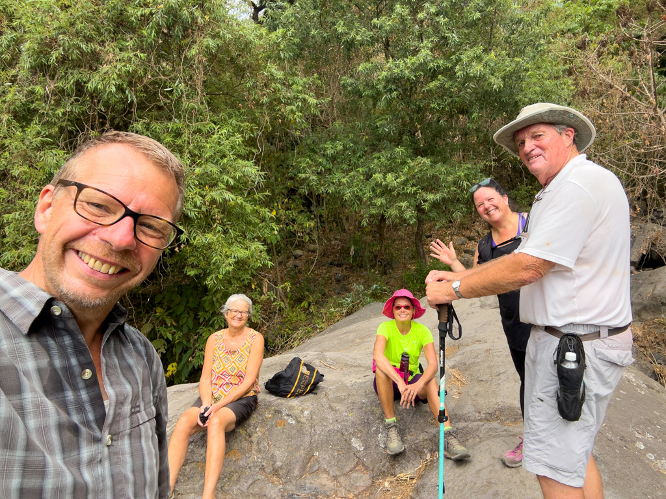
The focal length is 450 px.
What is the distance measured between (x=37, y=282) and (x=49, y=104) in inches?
252

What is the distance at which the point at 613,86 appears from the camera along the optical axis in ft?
26.2

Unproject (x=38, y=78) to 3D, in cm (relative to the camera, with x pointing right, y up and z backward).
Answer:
(-398, 231, -614)

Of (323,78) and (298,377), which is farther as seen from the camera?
(323,78)

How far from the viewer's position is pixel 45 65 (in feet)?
20.1

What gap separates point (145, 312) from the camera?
7.86m

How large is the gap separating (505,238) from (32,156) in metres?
6.00

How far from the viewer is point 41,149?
20.3ft

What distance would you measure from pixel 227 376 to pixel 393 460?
156 cm

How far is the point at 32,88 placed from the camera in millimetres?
6035

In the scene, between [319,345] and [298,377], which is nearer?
[298,377]

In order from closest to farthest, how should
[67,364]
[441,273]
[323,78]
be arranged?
1. [67,364]
2. [441,273]
3. [323,78]

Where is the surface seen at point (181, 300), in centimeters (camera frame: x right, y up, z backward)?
(-259, -88, -779)

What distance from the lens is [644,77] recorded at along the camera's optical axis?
827 cm

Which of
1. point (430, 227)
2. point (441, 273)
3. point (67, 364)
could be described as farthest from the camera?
point (430, 227)

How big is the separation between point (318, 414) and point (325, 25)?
22.9 feet

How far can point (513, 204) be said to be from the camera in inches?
164

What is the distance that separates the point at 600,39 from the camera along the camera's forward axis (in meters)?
8.67

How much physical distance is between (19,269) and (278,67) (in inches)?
206

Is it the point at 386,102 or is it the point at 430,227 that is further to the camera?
the point at 430,227

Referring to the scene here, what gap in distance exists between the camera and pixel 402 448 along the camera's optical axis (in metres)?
3.67

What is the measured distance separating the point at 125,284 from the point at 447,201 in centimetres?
786

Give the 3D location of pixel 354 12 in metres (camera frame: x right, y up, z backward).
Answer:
(0.38, 4.31, -8.27)
